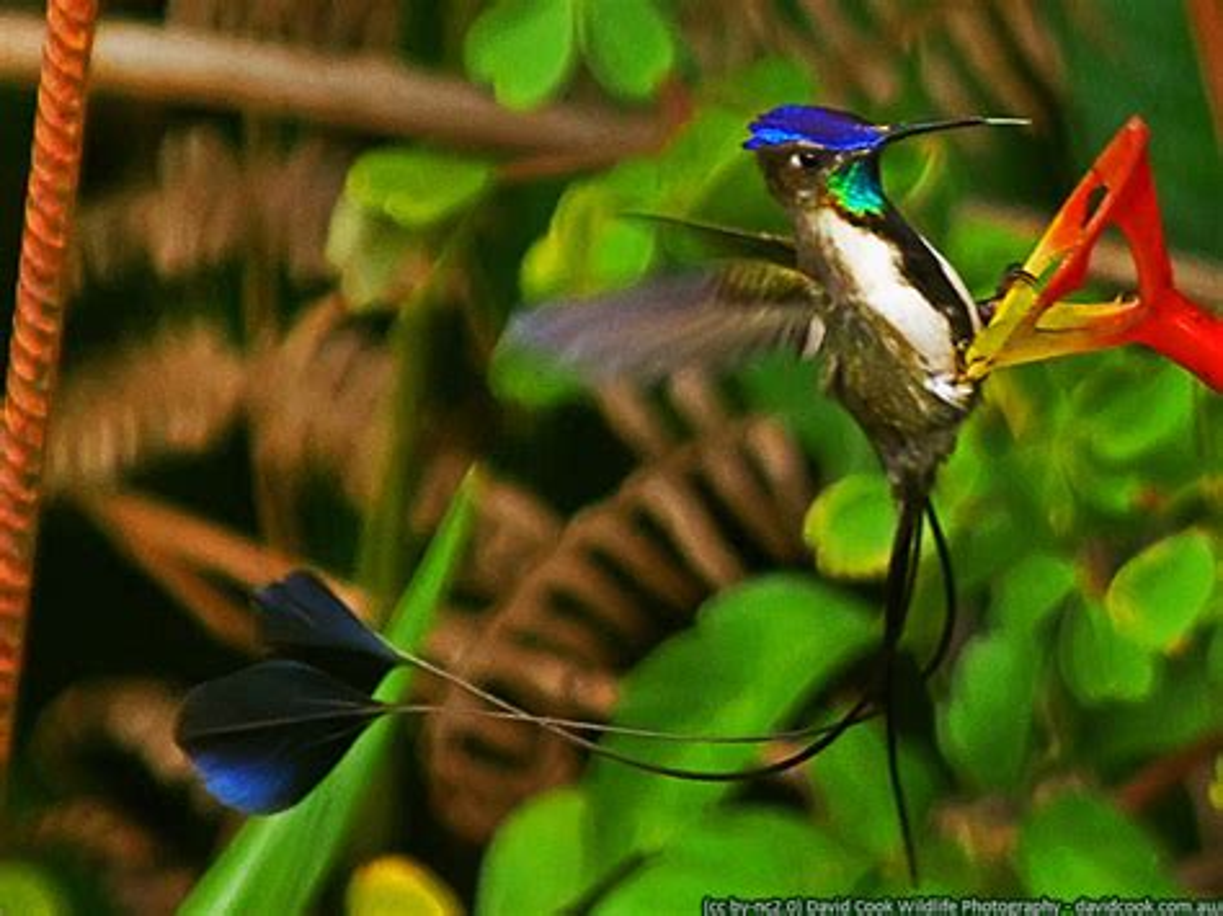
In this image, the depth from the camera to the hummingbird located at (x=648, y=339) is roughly 370 millimeters.
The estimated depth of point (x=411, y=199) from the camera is 393 millimeters.
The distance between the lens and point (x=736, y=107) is 385 millimeters.
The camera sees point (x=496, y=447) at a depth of 410 millimeters.
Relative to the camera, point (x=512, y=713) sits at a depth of 397 millimeters.
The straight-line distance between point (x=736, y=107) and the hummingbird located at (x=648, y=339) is 35 millimeters.
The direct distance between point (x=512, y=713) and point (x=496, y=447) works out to 37 millimeters.
